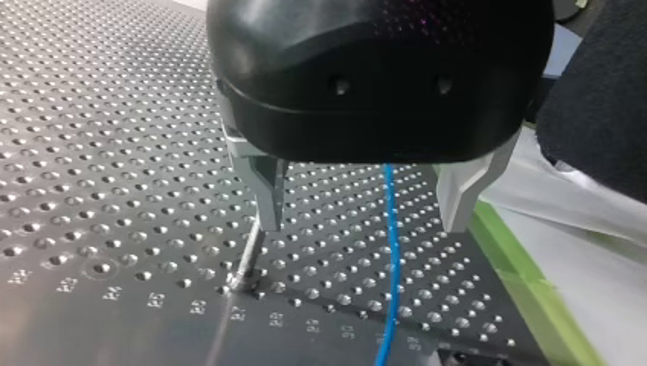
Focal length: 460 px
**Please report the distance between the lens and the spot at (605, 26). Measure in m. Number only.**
0.768

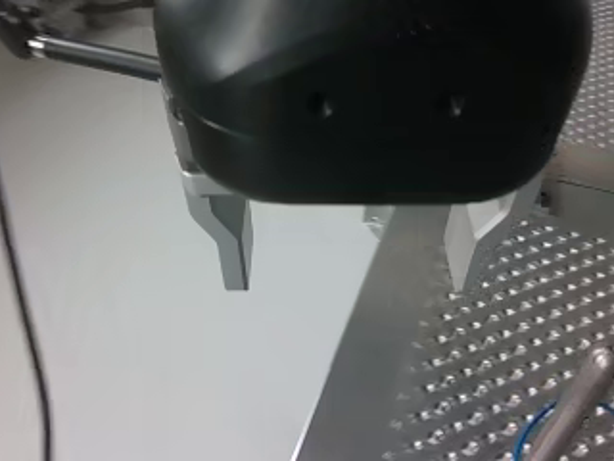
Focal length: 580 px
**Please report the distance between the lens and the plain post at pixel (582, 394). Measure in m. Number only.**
0.206

